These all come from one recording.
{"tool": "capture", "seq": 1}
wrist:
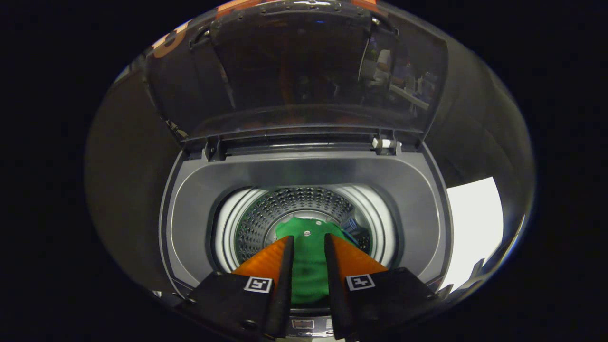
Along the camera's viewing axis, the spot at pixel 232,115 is 0.161 m out.
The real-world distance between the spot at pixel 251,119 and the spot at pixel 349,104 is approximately 0.117 m.
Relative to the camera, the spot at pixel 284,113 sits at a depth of 0.164 m.
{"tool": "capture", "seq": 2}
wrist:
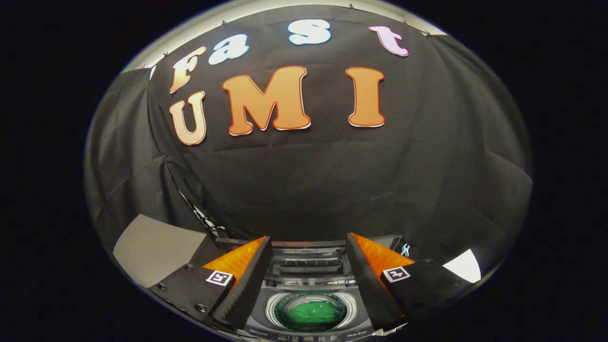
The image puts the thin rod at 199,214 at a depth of 1.005 m.
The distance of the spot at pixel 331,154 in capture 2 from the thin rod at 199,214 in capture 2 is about 1.131 m.
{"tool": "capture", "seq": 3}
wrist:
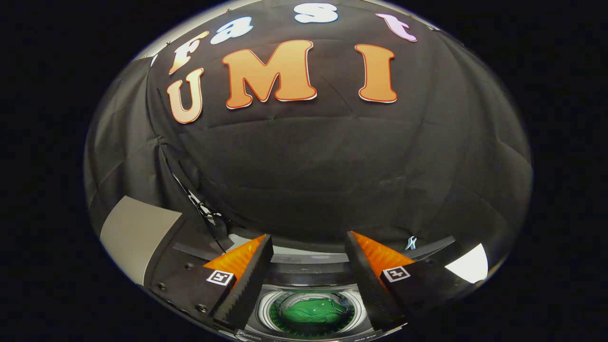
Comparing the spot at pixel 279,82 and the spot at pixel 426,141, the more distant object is the spot at pixel 426,141.
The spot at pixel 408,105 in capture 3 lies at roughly 0.485 m from the camera.
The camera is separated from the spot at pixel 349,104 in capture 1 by 0.153 m.
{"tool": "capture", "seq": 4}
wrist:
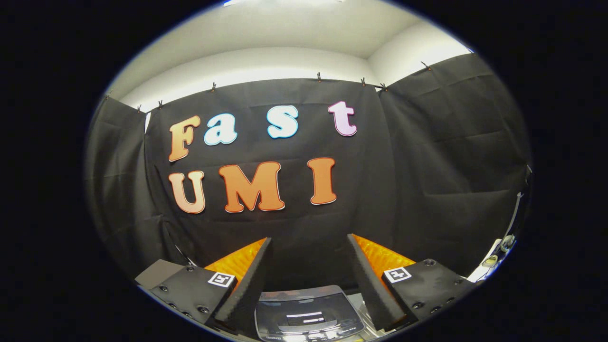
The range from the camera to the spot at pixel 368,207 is 1.038 m.
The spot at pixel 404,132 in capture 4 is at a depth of 1.077 m.
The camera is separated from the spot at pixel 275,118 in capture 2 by 0.592 m.
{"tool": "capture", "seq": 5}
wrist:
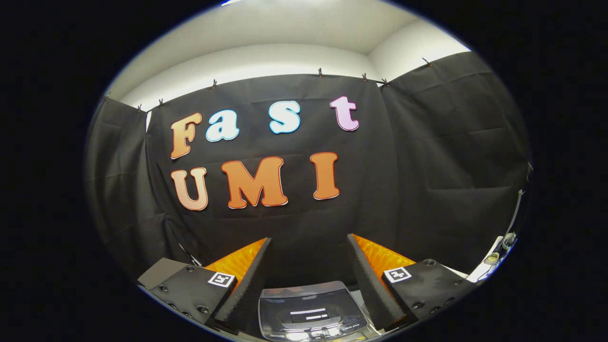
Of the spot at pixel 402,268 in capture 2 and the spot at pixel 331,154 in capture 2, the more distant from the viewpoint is the spot at pixel 331,154 in capture 2.
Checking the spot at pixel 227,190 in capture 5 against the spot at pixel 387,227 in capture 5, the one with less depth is the spot at pixel 227,190 in capture 5.
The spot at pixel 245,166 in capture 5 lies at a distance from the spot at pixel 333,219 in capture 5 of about 0.701 m.
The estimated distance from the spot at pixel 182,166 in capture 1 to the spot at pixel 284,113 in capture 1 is 0.171 m.
